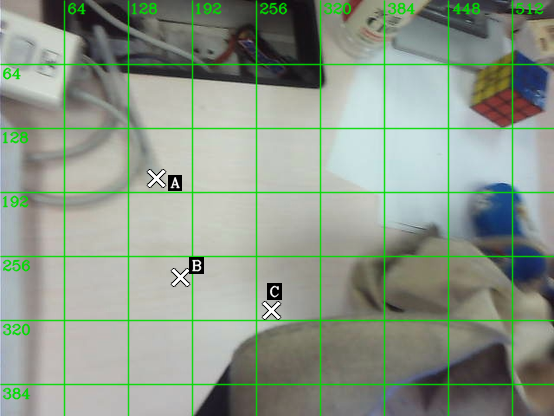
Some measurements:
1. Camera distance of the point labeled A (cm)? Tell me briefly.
35 centimeters.
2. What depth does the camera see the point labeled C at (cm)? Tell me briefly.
That's 37 centimeters.
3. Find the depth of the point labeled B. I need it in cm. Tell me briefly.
Roughly 35 centimeters from the viewpoint.
